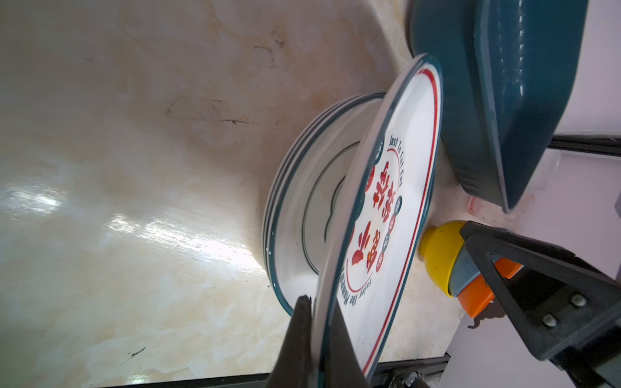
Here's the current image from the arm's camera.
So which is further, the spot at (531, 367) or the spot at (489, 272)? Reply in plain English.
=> Looks like the spot at (531, 367).
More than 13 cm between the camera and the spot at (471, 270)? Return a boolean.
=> True
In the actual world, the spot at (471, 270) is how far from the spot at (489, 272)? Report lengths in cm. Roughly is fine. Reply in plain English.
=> I'd say 12 cm.
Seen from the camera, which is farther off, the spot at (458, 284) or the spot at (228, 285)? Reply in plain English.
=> That would be the spot at (458, 284).
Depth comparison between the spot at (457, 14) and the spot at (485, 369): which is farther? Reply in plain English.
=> Farther: the spot at (485, 369)
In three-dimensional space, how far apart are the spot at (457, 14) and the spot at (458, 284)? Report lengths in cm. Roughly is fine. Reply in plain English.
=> It comes to 28 cm.
